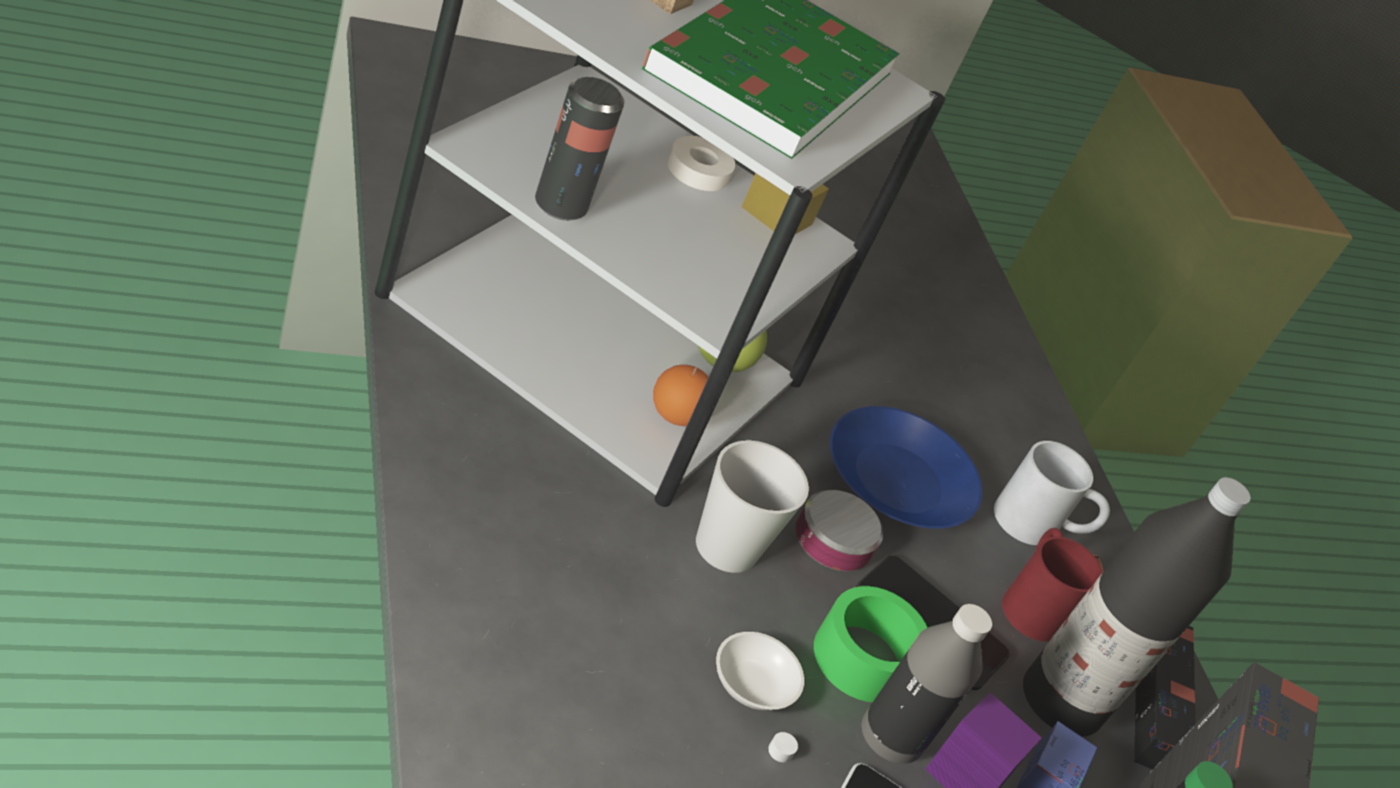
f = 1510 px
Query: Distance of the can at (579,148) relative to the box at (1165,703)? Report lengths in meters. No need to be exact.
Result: 0.8
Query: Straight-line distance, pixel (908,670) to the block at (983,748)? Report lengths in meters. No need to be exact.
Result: 0.1
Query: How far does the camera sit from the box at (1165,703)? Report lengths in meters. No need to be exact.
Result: 1.5
